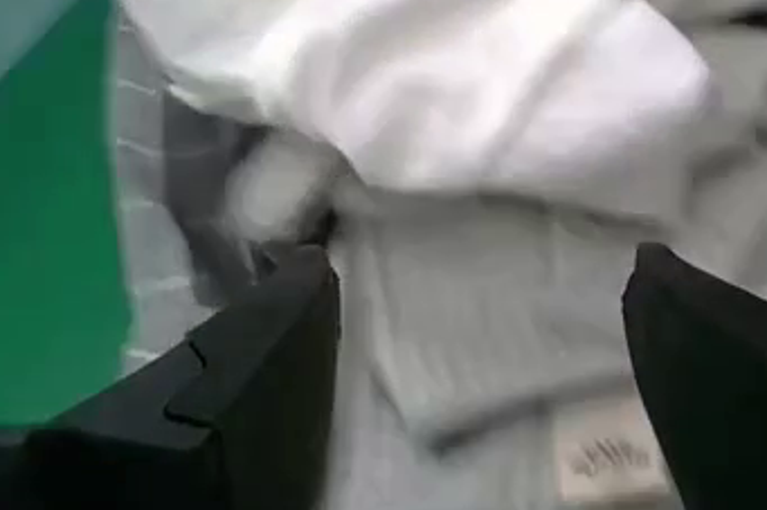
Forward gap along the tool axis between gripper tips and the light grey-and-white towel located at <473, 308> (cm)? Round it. 9 cm
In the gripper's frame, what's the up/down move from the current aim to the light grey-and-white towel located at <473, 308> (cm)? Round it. down 6 cm
